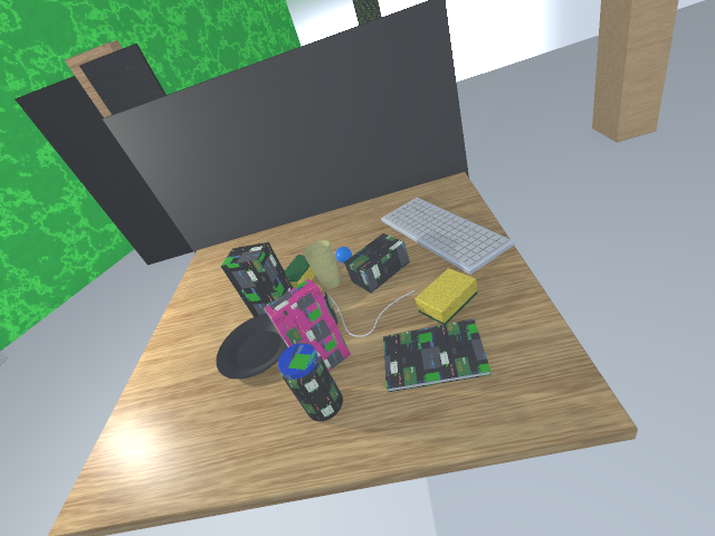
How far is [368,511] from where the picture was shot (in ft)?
4.155

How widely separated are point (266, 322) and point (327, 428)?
0.322 metres

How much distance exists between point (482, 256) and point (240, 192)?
758 mm

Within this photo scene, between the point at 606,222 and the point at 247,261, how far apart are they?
1953mm

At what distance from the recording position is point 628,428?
504 mm

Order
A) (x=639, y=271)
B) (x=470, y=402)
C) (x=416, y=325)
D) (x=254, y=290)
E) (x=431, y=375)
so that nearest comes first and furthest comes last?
(x=470, y=402) < (x=431, y=375) < (x=416, y=325) < (x=254, y=290) < (x=639, y=271)

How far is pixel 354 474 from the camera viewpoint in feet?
1.847

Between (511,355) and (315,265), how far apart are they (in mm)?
449

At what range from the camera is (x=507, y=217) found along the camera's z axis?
2284 millimetres

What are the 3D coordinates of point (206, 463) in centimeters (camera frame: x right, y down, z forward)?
(-25.8, 33.4, 65.0)

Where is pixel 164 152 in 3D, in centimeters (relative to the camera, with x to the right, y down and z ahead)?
(-55.7, -33.4, 110.3)

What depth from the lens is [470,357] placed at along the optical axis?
0.645 m

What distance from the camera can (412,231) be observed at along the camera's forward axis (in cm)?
97.8

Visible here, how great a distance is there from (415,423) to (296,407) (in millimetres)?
219

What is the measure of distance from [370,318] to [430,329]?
0.460 feet

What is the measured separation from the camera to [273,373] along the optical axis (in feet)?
2.510

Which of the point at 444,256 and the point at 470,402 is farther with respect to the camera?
the point at 444,256

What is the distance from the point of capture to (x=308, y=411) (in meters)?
0.628

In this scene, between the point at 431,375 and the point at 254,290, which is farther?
the point at 254,290

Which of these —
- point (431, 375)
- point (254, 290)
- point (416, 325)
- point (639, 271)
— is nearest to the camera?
point (431, 375)

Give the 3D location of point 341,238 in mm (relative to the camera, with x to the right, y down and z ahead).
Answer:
(-46, -84, 1089)

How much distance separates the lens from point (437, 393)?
62.4 centimetres

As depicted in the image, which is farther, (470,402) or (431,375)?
(431,375)
